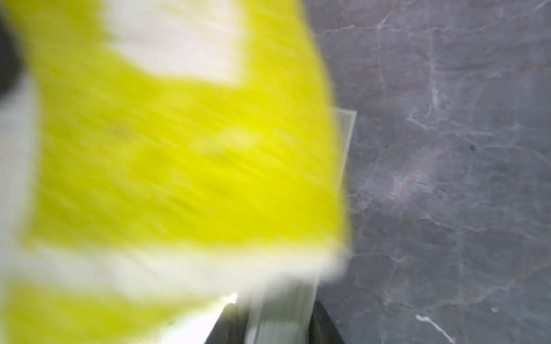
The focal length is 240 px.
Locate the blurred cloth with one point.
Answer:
[178, 156]

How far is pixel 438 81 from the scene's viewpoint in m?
0.094

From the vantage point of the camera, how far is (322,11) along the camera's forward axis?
105mm

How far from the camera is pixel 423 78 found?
0.095m

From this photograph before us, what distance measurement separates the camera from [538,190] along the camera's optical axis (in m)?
0.085

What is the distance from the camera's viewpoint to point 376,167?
3.79 inches

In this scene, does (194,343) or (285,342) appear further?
(194,343)

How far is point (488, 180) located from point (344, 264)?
6.2 cm

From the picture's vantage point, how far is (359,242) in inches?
3.77

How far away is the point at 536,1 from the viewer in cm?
8.8

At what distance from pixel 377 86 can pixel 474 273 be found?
3.00 inches

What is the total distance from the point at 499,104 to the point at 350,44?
60 mm

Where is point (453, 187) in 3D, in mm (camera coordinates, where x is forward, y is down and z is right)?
(90, 6, 68)

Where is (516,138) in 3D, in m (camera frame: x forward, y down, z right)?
(0.087, -0.011, 0.089)

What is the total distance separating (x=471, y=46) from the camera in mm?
92

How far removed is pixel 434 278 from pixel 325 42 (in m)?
0.100
